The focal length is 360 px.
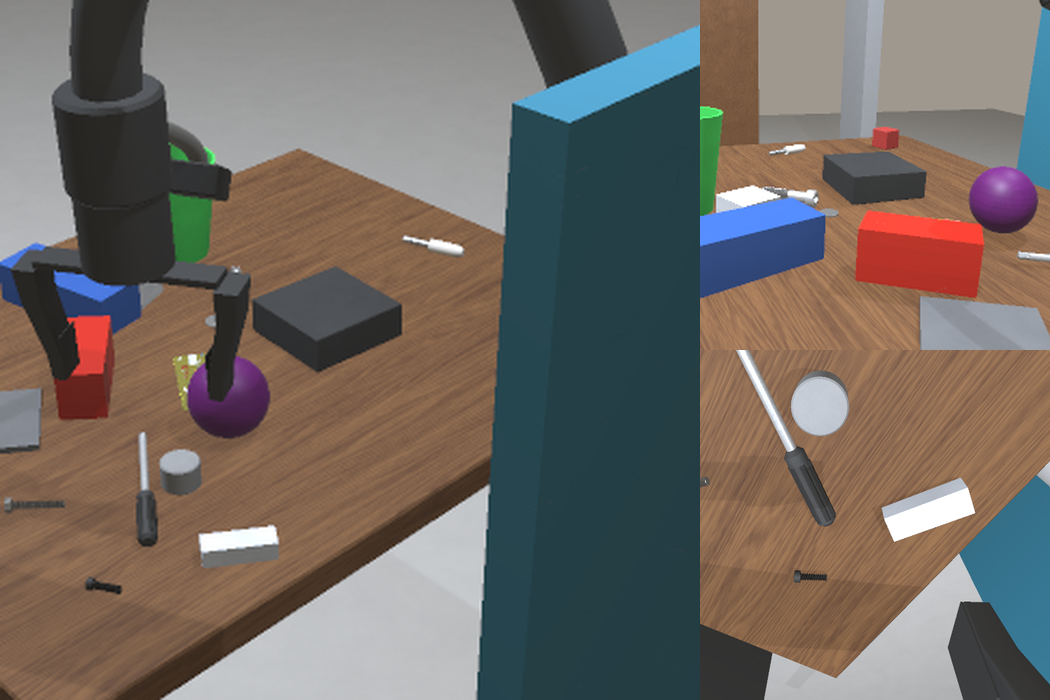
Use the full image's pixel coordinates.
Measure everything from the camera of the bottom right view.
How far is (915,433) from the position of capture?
22.8 cm

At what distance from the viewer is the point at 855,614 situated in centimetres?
30.3

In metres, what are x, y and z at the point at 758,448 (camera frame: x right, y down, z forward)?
(-0.073, -0.048, 0.222)

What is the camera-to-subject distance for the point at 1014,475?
0.817ft

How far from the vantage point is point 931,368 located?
20.9 cm

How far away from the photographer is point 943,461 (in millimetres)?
239

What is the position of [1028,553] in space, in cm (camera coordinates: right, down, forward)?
(27.3, 5.2, 69.7)

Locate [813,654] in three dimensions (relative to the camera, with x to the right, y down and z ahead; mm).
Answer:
(-56, 118, 325)

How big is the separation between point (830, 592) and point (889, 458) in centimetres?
11.9

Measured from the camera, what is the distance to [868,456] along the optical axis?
0.762 ft

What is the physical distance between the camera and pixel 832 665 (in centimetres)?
33.5

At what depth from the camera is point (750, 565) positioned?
26.8 centimetres

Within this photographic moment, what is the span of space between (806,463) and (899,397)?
6.7 cm

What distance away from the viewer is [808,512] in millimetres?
249
